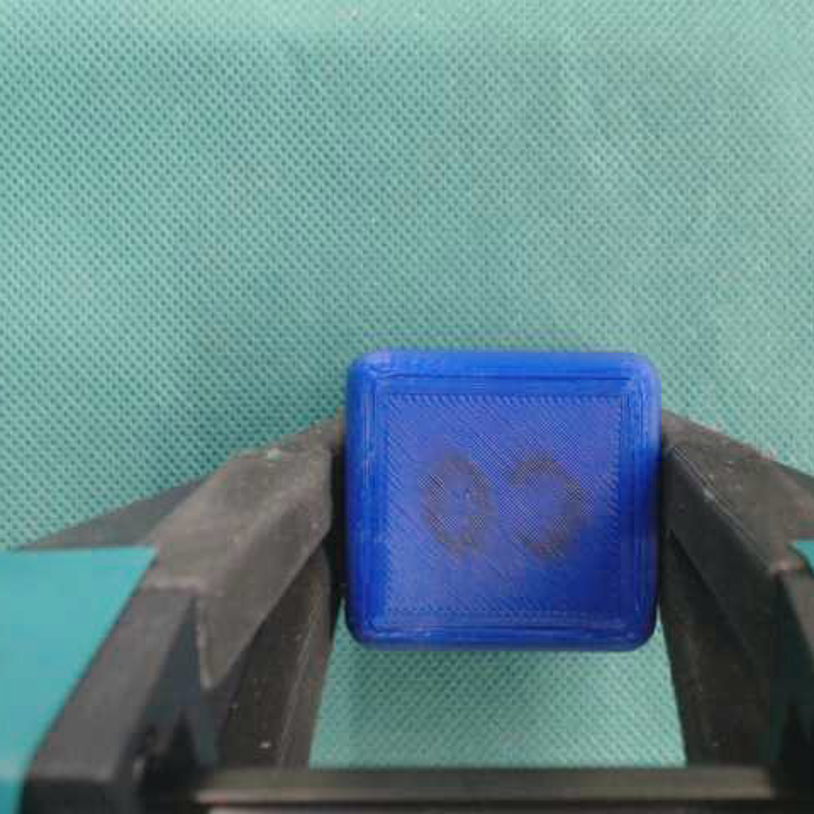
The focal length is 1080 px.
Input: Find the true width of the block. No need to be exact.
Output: roughly 39 millimeters
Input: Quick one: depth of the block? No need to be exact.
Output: I'd say 136 millimeters.
